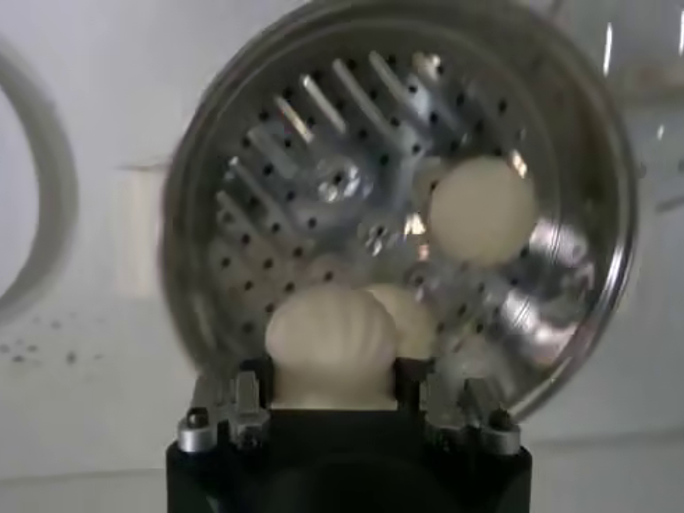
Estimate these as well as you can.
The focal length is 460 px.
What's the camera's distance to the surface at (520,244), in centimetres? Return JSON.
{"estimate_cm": 32.7}

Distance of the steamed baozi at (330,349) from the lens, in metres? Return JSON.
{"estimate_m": 0.220}

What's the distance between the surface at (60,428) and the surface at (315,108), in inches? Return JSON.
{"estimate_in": 18.3}

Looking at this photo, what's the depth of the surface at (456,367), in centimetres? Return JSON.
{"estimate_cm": 38.8}

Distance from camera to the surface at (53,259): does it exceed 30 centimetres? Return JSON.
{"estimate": true}

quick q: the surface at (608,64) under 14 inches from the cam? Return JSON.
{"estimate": false}

